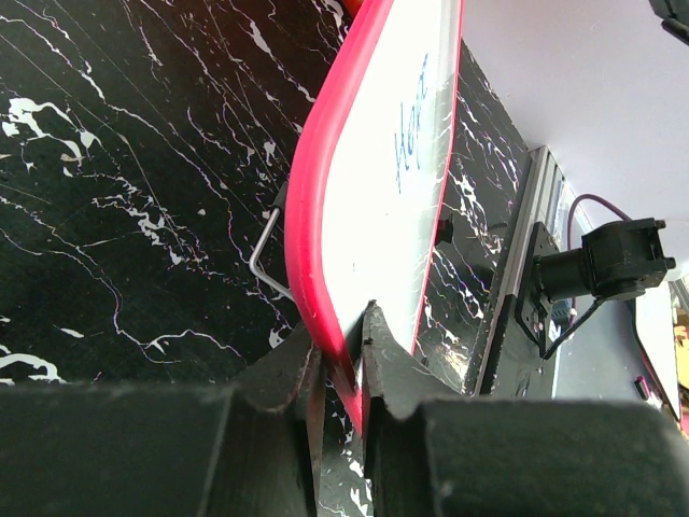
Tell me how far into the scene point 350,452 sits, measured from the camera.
30.1 cm

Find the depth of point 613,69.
63.8 cm

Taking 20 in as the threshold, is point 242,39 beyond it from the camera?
no

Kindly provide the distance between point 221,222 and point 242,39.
16.1 cm

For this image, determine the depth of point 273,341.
28.2 cm

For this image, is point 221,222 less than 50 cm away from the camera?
yes

